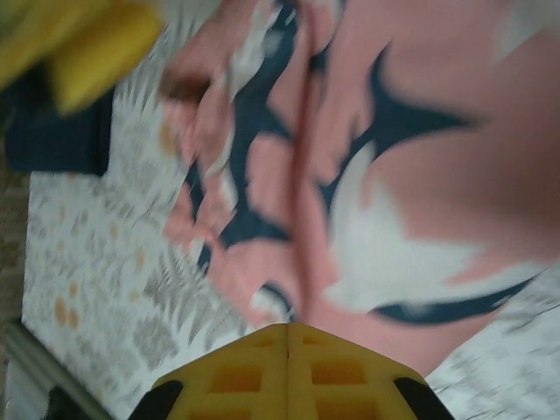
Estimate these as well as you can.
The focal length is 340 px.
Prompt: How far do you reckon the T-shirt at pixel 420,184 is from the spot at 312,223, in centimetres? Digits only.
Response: 6.3

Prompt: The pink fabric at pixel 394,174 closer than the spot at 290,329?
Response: no

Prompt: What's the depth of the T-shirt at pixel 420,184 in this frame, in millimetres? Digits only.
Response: 140

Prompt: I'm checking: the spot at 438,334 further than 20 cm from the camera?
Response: no

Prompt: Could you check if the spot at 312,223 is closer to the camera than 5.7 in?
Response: no

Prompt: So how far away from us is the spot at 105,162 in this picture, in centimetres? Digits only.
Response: 38.5

